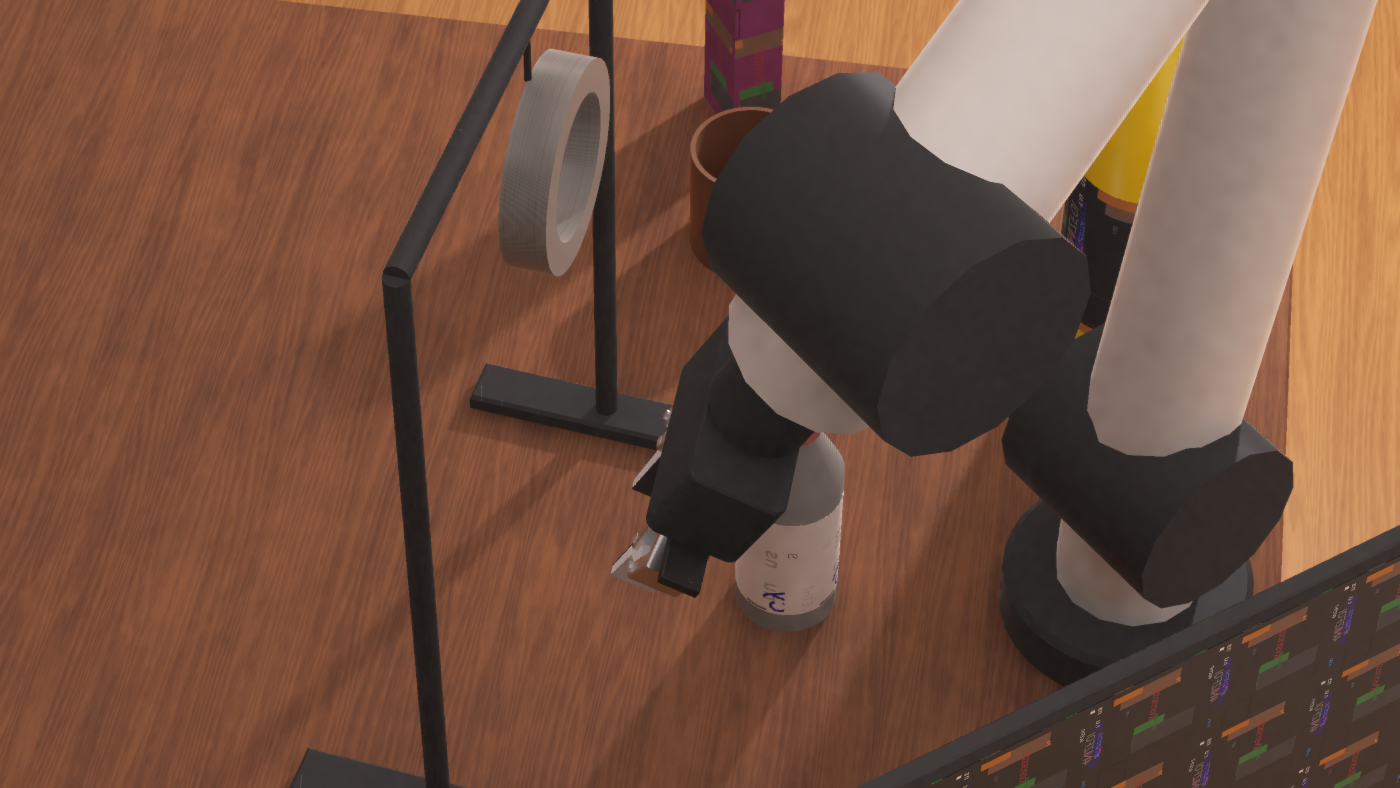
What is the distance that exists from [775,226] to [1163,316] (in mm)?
412

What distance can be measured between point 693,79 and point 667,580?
0.787 meters

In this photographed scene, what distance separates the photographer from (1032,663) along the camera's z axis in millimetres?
1789

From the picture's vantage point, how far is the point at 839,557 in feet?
6.056

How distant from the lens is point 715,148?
78.73 inches

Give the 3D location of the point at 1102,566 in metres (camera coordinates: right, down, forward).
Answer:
(0.216, 0.093, 1.743)

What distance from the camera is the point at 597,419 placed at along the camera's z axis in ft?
6.231

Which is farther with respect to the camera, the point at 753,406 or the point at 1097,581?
the point at 1097,581

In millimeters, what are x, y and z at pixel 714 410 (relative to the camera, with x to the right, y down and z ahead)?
(6, 7, 1369)

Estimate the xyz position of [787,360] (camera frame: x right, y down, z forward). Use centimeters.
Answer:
(3.5, -1.3, 129.3)

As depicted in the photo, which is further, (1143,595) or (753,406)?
(1143,595)

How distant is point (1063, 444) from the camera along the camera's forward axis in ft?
5.594

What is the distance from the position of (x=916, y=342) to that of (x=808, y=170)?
8.5 cm

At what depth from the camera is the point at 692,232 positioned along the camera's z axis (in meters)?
2.000

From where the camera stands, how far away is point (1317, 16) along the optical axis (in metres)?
1.483

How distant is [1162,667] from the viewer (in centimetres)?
126.4

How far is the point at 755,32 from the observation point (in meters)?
2.021

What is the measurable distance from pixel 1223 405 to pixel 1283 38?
0.236 m

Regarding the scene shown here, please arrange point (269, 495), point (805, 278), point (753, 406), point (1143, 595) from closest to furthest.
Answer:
point (805, 278), point (753, 406), point (1143, 595), point (269, 495)

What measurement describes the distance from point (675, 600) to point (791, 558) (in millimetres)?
92

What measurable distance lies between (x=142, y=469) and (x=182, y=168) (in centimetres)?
25.4

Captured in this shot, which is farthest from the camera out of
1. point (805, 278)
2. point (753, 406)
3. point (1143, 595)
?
point (1143, 595)
